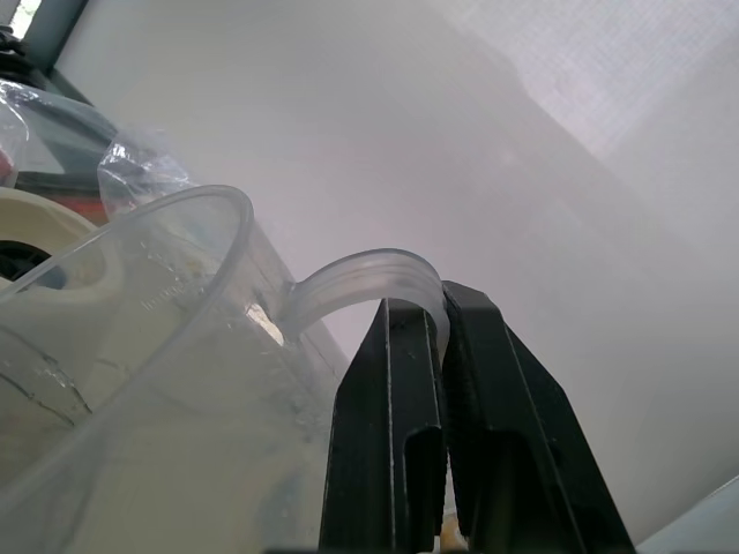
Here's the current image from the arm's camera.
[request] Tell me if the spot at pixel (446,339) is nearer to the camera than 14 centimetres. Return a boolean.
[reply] True
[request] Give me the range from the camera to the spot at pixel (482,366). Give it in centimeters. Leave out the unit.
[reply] 6.8
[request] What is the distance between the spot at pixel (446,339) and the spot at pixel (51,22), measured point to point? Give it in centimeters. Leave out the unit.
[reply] 110.8
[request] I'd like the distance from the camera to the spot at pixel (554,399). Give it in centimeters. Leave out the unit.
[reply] 6.6
